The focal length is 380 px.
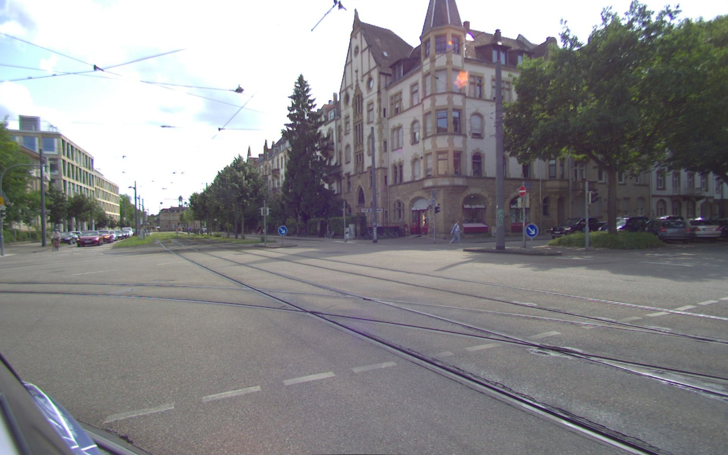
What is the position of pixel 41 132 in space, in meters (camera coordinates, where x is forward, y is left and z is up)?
(71.38, 59.87, 17.19)

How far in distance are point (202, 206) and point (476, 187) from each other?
4279cm

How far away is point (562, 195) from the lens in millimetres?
39306

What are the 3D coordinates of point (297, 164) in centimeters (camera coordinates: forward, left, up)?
(4719, 753, 745)

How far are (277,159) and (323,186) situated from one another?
28.7 metres

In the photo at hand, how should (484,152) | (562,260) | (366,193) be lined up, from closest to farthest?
(562,260) → (484,152) → (366,193)

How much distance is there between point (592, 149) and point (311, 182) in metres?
31.7

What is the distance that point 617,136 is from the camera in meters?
18.2

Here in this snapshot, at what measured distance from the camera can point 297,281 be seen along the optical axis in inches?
390

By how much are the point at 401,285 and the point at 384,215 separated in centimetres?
3190

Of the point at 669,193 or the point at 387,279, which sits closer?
the point at 387,279

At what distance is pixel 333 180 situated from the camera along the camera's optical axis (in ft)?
169

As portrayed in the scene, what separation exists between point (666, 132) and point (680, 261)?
1410cm

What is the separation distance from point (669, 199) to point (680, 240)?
30545mm

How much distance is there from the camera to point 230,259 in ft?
58.1

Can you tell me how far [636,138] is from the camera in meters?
23.5

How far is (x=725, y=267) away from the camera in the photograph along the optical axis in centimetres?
1149

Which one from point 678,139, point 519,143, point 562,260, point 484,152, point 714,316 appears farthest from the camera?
point 484,152

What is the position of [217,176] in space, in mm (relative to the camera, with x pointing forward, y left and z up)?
(45219, 16911, 5782)

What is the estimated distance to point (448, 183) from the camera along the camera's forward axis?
109 ft

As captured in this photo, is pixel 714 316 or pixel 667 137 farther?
pixel 667 137

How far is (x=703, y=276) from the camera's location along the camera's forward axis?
950cm

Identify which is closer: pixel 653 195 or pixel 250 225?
pixel 653 195
